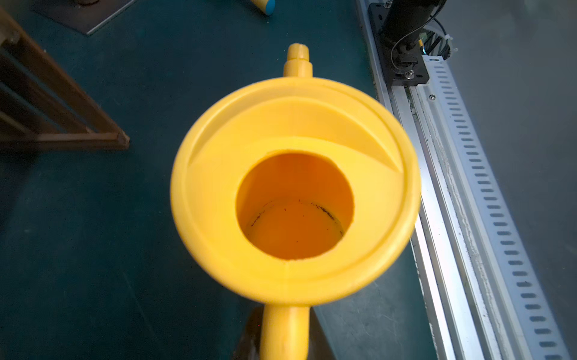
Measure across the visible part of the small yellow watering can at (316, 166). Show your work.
Actual span ≈ 7.8 cm
Edges: (215, 279), (376, 101)
Span in pixels = √((376 - 215)² + (279 - 101)²) = 240 px
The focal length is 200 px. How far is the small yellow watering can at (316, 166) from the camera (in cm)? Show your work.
Distance = focal length × actual span / span in pixels = 200 × 7.8 / 240 = 6.5 cm
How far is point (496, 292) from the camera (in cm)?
22.2
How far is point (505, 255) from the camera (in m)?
0.236
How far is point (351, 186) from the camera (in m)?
0.067
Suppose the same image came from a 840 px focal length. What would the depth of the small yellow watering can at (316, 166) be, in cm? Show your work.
Distance = focal length × actual span / span in pixels = 840 × 7.8 / 240 = 27.3 cm
